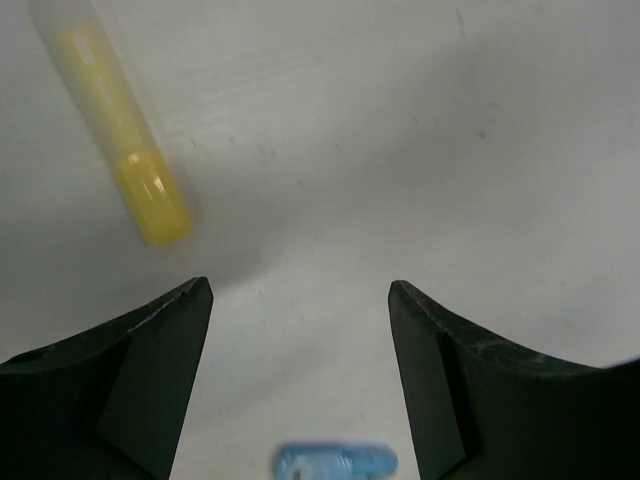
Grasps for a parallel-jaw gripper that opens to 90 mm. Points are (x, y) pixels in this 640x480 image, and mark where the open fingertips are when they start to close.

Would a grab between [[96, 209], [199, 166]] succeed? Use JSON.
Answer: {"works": true}

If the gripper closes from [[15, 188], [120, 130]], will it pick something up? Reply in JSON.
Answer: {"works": false, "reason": "slips"}

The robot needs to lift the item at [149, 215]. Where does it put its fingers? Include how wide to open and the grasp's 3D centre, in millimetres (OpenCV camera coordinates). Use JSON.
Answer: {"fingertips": [[94, 191], [186, 153]], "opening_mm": 46, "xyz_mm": [-82, -35, 188]}

